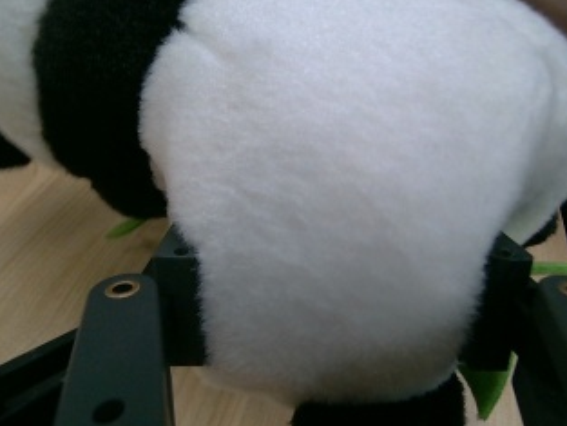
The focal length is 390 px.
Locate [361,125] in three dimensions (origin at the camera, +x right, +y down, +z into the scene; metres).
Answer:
(0.016, -0.017, 0.079)

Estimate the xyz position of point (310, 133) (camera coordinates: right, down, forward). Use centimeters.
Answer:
(0.6, -1.6, 8.0)

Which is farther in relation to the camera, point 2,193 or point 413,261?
point 2,193

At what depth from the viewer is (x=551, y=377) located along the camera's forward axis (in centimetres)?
6.4

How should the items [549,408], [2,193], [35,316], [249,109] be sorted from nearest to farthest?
[549,408], [249,109], [35,316], [2,193]

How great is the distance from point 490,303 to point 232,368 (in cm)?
5.3

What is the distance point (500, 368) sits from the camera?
3.18 inches

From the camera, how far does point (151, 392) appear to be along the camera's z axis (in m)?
0.050

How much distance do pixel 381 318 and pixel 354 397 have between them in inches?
0.71

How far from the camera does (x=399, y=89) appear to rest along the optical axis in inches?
3.17

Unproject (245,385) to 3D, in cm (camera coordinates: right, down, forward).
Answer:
(-0.8, 3.5, 8.0)

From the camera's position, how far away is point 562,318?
6.2 cm

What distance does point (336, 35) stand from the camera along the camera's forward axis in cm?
8.4

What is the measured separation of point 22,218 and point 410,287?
8.23 inches

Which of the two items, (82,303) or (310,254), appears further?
(82,303)

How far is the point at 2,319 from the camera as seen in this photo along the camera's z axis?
0.170 meters

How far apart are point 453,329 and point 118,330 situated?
5.8 centimetres

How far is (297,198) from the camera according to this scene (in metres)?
0.079

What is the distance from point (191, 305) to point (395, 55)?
0.066 metres

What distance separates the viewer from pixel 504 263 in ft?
0.246

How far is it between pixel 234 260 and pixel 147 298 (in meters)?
0.018

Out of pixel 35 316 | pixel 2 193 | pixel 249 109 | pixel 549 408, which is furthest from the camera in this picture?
pixel 2 193

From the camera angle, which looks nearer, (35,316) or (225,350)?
(225,350)
